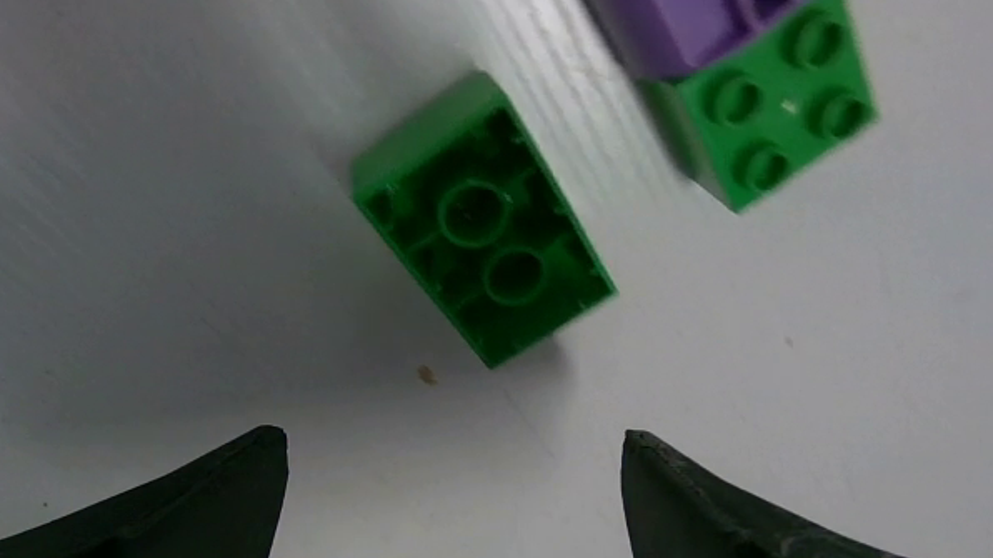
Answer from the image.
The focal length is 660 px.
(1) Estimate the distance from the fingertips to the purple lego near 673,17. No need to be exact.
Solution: 9 centimetres.
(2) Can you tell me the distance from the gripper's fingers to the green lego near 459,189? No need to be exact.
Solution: 6 centimetres.
